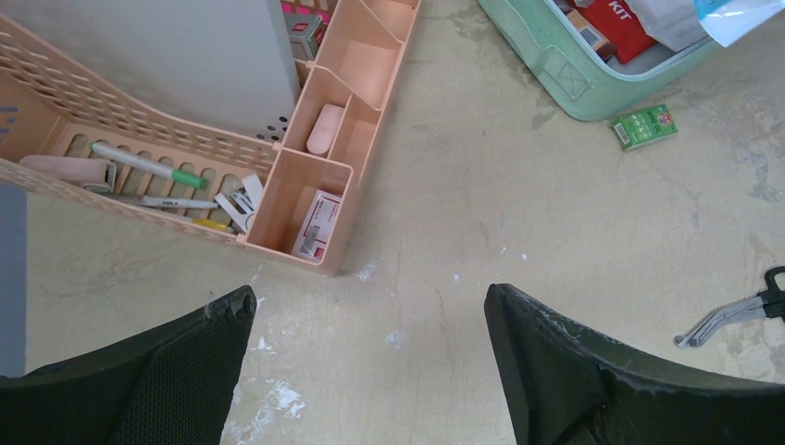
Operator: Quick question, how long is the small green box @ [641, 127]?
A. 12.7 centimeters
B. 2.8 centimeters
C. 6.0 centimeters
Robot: C.
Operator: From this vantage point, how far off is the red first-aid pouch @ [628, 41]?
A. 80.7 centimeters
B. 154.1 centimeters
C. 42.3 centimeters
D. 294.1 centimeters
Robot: C.
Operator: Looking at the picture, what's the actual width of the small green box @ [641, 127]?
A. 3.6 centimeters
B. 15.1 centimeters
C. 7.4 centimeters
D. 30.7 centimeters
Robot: A.
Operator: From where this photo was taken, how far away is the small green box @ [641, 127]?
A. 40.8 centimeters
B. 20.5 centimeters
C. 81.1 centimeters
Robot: A.
